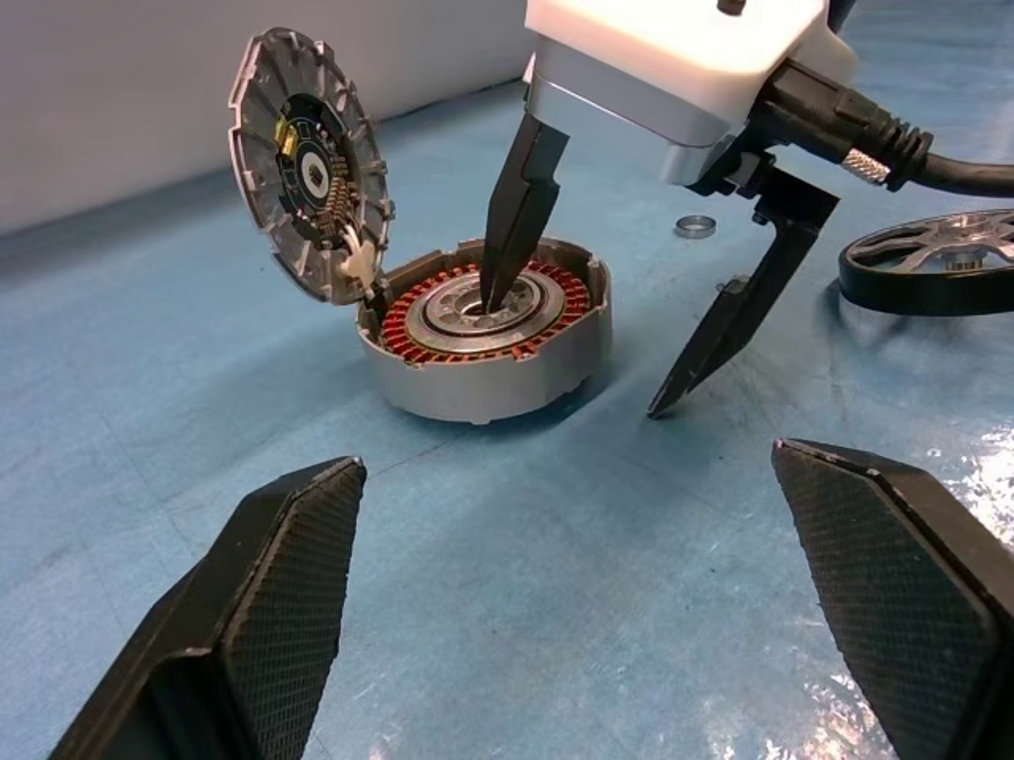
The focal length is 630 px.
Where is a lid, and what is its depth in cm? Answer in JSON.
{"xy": [308, 165], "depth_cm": 19.0}
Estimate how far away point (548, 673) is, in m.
0.151
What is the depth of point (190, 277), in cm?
36.0
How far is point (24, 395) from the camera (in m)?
0.275
